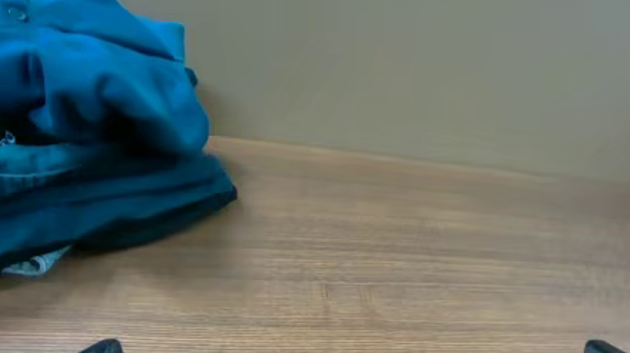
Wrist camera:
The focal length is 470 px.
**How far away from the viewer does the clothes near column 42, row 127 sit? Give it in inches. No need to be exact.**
roughly 13 in

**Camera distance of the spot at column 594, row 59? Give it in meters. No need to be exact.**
roughly 0.59 m

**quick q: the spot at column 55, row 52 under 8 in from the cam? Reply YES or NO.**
NO

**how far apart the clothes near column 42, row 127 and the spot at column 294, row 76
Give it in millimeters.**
roughly 311 mm

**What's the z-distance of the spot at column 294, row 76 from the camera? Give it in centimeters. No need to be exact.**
roughly 58 cm

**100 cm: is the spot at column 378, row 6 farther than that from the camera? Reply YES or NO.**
NO

